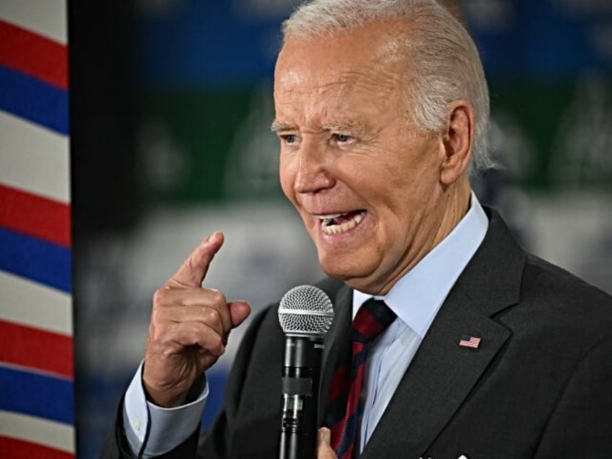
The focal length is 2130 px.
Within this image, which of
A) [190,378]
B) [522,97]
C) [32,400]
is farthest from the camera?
[522,97]

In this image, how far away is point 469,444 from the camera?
3961mm

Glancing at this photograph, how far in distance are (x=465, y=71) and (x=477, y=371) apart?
66 centimetres

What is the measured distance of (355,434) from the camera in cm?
436

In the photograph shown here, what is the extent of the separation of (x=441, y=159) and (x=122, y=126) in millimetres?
2527

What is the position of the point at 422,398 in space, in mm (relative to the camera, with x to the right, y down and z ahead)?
(225, 327, 4117)

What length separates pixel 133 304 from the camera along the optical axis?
668 centimetres

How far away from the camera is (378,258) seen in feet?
14.1

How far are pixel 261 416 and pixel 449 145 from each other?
0.83m

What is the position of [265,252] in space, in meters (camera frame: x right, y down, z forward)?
(-0.12, 0.07, 6.61)

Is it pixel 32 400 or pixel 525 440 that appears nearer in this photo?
pixel 525 440

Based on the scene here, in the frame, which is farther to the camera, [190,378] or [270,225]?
[270,225]

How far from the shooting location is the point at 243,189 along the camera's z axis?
21.9 feet

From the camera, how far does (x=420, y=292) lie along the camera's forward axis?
440cm

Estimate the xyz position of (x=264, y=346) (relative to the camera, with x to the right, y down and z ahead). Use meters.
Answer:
(-0.10, 0.28, 5.05)

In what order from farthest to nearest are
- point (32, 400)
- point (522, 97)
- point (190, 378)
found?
point (522, 97), point (32, 400), point (190, 378)

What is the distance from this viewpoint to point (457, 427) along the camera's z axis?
13.1 ft

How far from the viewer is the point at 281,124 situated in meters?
4.33

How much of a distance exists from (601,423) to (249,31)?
10.2 ft

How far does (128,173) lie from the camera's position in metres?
6.72

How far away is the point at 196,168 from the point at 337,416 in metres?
2.42

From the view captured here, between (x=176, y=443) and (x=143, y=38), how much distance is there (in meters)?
2.44

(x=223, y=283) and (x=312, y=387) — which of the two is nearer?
(x=312, y=387)
